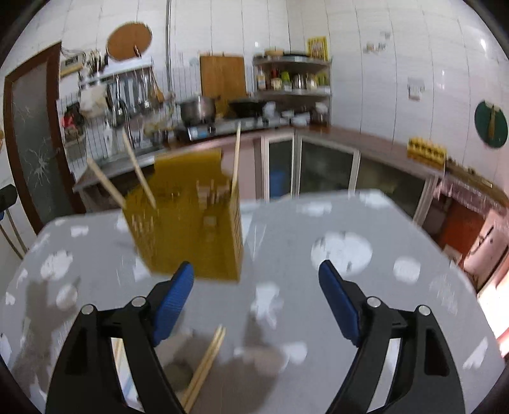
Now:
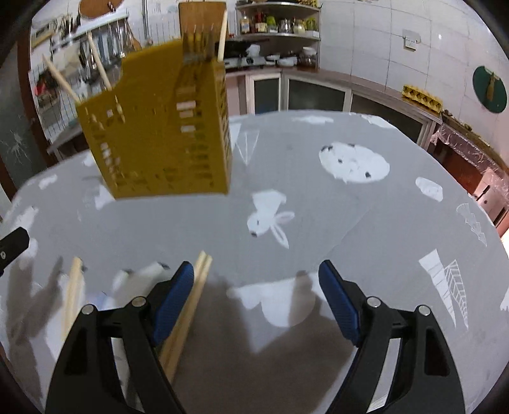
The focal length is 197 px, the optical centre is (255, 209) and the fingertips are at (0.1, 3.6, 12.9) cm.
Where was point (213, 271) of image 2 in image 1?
[226, 339]
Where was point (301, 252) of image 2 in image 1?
[290, 331]
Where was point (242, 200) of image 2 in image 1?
[248, 289]
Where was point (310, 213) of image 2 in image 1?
[296, 302]
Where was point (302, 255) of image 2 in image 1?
[290, 333]
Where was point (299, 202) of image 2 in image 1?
[289, 293]
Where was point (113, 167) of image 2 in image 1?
[148, 246]
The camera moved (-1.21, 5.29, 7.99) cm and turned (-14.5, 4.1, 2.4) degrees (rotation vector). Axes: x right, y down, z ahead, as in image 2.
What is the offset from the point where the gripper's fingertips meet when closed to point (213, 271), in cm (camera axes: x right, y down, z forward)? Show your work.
Same point in image 1: (226, 339)
Lens distortion: too large to triangulate
Estimated depth ≈ 13.9 cm
Right of the camera ≈ -3.1 cm
Down from the camera ≈ 4.6 cm
Offset = (right, down, depth) - fingertips = (-3.1, 4.6, 13.9) - (0.1, 3.6, 12.9) = (-3.2, 1.0, 1.0) cm
Would closing now pinch that exact spot? maybe
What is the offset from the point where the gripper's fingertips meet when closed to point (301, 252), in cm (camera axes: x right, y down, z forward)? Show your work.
Same point in image 1: (290, 331)
Lens distortion: too large to triangulate
Estimated depth ≈ 14.8 cm
Right of the camera ≈ 3.6 cm
Down from the camera ≈ 3.4 cm
Offset = (right, down, depth) - fingertips = (3.6, 3.4, 14.8) - (0.1, 3.6, 12.9) = (3.5, -0.2, 1.9) cm
Would closing now pinch that exact spot? no
